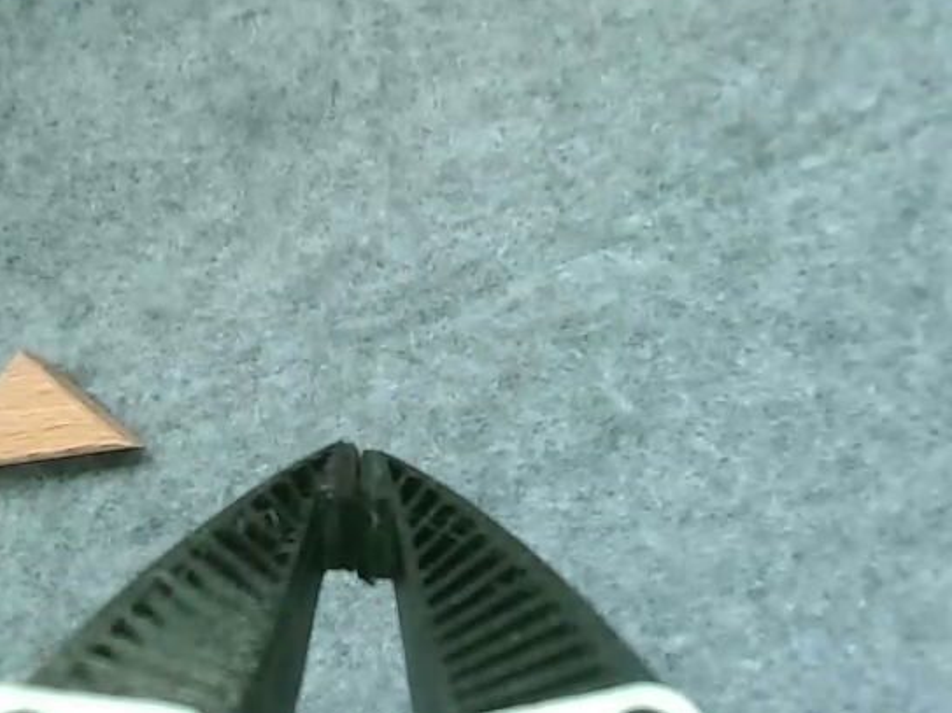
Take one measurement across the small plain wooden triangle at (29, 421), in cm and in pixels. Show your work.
True size ≈ 2.4 cm
Opposite edges: (21, 352), (34, 460)
Size in the image = √((34 - 21)² + (460 - 352)²) = 109 px
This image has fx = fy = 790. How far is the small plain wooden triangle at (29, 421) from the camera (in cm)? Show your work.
Depth = focal length × true size / size in the image = 790 × 2.4 / 109 = 17.4 cm
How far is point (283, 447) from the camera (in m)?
0.176
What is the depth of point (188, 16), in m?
0.199
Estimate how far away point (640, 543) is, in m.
0.164
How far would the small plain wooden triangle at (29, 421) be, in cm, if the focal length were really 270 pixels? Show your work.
Depth = focal length × true size / size in the image = 270 × 2.4 / 109 = 5.9 cm
